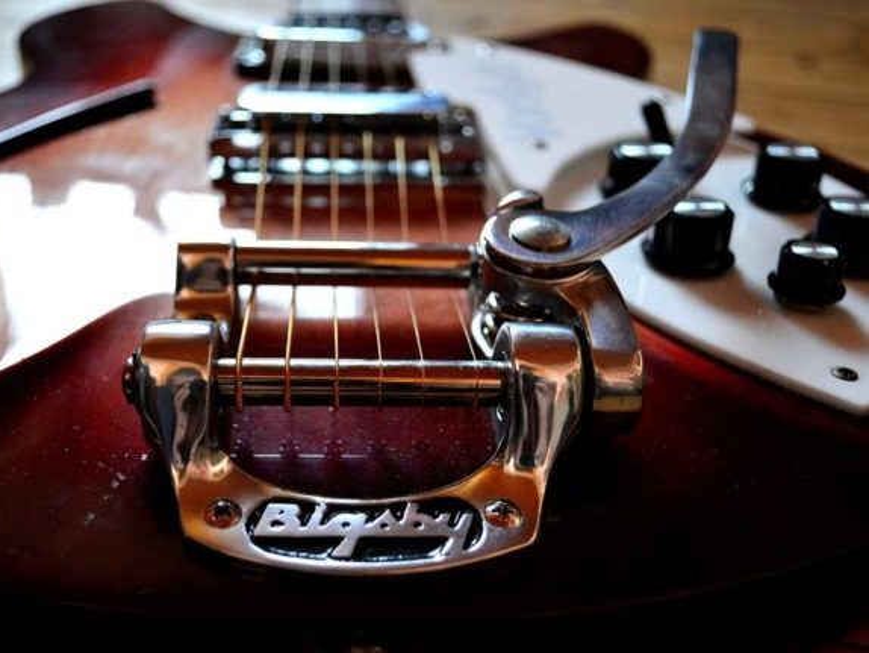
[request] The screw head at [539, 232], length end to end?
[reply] About 0.014 metres.
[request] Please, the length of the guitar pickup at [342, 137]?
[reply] About 0.079 metres.
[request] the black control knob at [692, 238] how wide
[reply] About 0.024 metres.
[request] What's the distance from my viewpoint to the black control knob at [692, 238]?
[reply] About 0.437 metres.
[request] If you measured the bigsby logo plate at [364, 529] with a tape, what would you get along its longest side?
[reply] About 0.046 metres.
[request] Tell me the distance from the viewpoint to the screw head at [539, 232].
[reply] About 0.395 metres.
